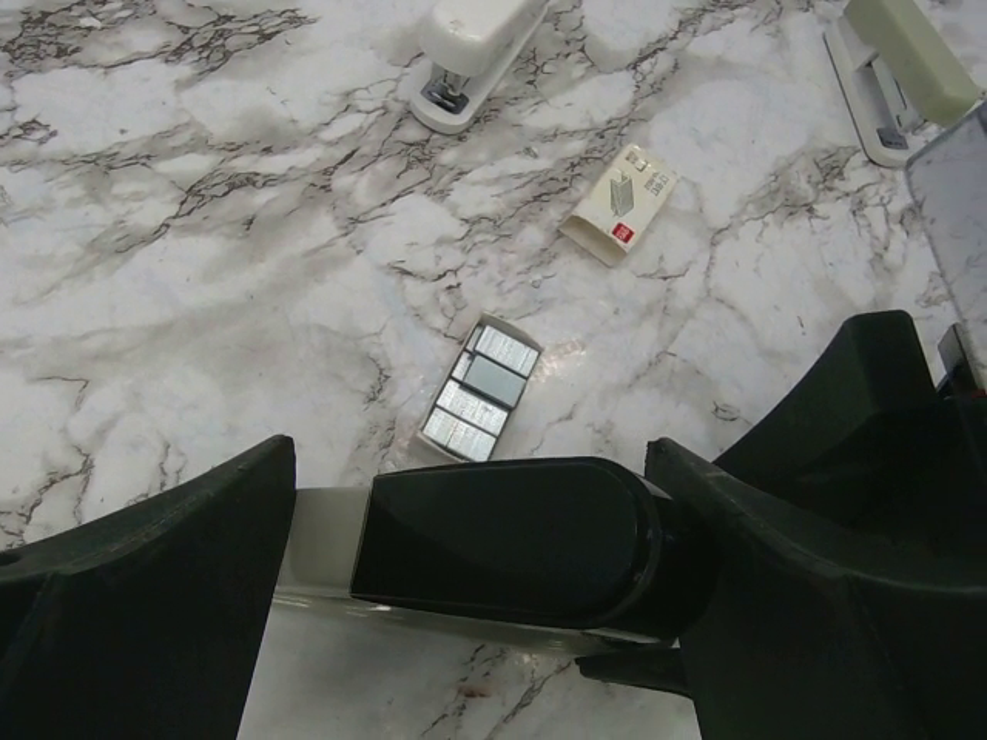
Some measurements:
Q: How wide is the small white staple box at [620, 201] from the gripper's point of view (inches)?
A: About 1.2 inches.
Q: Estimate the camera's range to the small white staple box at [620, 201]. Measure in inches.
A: About 10.7 inches.
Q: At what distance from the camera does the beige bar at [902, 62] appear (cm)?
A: About 32.6 centimetres.
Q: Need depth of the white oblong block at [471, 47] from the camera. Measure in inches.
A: About 9.2 inches.
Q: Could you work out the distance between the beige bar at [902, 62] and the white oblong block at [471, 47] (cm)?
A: About 25.2 centimetres.
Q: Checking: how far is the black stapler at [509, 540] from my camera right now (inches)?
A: About 4.1 inches.
